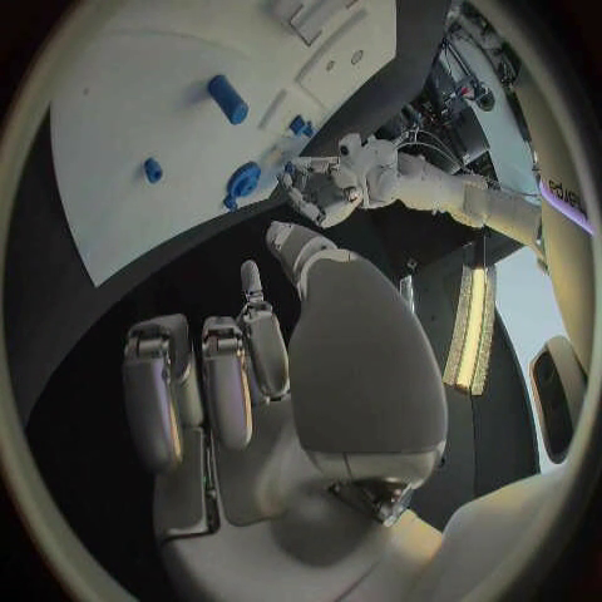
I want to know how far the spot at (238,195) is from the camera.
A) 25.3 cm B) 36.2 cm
A)
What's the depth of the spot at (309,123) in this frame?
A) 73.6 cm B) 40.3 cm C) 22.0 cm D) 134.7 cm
C)
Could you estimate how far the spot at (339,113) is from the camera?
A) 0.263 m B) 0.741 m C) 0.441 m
A)
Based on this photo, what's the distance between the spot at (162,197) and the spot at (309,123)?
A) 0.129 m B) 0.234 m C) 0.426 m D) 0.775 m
B)
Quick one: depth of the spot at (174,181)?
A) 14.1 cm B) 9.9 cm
A)
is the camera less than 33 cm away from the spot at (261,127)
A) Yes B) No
A)
